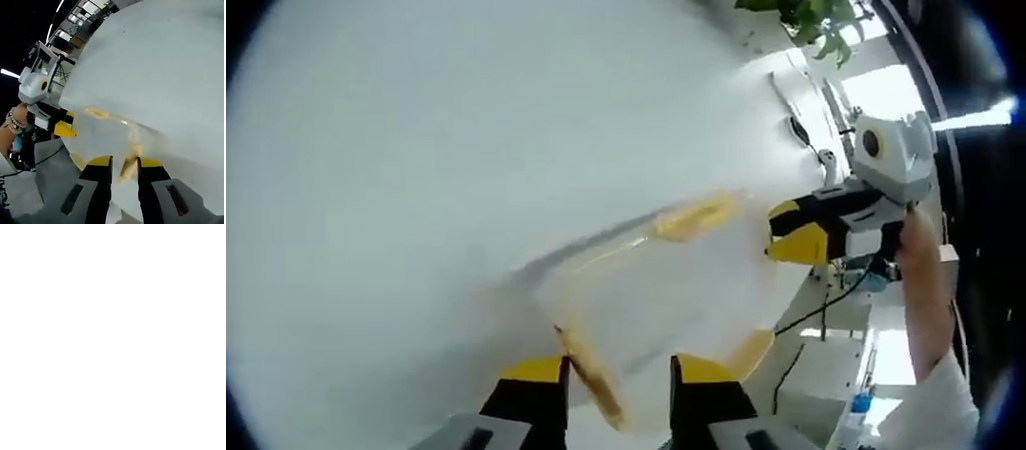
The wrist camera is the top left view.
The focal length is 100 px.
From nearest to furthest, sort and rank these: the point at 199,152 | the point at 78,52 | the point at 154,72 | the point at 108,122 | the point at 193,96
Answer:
the point at 199,152, the point at 193,96, the point at 154,72, the point at 108,122, the point at 78,52

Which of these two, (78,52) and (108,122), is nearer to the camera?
(108,122)

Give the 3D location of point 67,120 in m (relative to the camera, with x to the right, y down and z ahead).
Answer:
(-0.119, 0.022, 0.241)

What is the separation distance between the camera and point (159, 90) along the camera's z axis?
0.176m

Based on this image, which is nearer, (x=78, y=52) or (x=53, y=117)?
(x=53, y=117)

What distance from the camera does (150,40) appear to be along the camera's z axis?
0.222 m

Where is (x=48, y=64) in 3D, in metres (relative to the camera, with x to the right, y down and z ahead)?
(-0.631, -0.461, 0.737)

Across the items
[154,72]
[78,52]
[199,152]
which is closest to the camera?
[199,152]

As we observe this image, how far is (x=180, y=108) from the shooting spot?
140 mm

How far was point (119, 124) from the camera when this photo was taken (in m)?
0.225

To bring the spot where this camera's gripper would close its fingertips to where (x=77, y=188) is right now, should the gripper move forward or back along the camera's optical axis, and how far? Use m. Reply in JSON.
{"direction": "back", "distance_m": 0.076}

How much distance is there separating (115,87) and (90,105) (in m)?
0.118

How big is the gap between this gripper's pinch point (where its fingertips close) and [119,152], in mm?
88

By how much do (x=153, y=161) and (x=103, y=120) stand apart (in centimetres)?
19.0

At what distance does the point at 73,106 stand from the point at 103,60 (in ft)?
0.819

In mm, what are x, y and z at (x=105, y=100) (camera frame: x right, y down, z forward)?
(-20, -33, 284)

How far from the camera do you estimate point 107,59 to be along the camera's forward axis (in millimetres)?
345

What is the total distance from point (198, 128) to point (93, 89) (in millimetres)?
337

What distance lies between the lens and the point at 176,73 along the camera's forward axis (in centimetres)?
15.6

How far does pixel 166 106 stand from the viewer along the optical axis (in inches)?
6.28

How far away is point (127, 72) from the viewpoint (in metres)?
0.250

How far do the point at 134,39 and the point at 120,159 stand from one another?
1.225 feet

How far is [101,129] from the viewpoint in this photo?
263 mm

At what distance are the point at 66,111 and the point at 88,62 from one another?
14.02 inches

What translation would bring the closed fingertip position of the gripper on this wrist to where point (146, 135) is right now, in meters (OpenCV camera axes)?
(0.038, -0.013, 0.049)

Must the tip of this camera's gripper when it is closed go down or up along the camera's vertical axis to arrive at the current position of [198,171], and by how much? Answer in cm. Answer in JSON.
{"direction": "down", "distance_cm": 3.8}

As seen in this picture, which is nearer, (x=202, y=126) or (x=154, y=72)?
(x=202, y=126)
